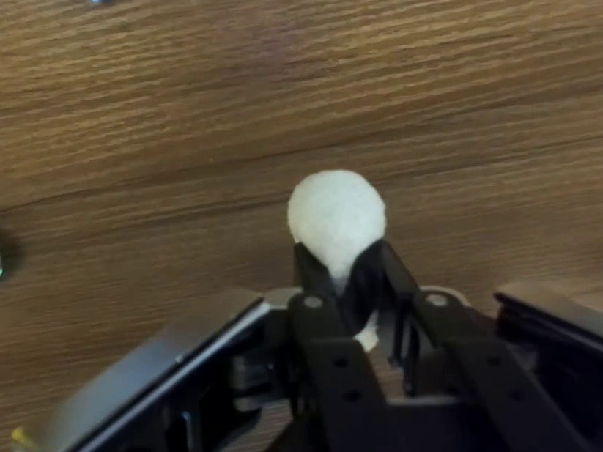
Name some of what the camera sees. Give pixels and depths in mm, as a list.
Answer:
- white ball (337,215): 158 mm

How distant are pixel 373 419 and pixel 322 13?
18.1cm

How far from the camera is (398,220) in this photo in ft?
0.856

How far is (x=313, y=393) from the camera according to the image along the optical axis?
0.096 m

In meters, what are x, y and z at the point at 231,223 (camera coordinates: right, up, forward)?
(-0.034, 0.001, 0.252)

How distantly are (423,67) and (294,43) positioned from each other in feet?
0.185

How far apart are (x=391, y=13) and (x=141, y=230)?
14.6cm

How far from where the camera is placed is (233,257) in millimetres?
259

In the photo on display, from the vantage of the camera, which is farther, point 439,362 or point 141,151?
point 141,151

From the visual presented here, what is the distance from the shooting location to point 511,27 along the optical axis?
0.232 metres

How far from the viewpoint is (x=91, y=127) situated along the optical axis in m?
0.228

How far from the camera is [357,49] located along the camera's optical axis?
0.229 metres

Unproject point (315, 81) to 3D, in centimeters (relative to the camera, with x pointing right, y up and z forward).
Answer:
(0.6, 6.2, 23.2)

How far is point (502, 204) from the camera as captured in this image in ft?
0.863

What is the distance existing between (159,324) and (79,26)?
5.67 inches

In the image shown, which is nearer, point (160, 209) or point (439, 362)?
point (439, 362)

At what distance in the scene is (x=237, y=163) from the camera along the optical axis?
24.2 centimetres
